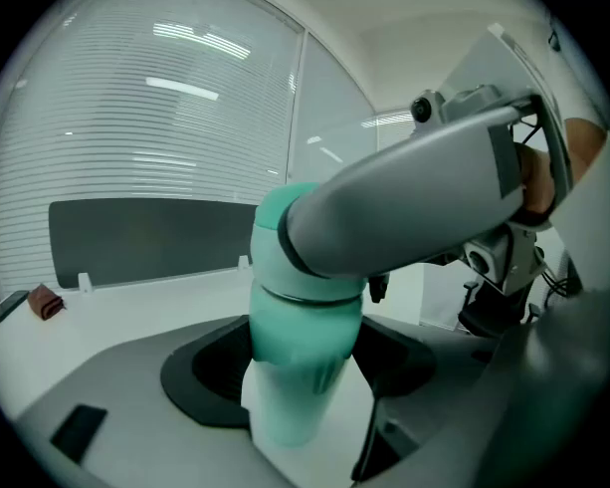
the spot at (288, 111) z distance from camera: 60.3cm
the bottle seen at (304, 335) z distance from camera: 5.8cm
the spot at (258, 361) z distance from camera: 7.3cm
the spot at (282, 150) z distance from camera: 63.5cm
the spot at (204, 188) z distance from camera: 43.9cm
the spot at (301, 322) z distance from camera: 5.8cm
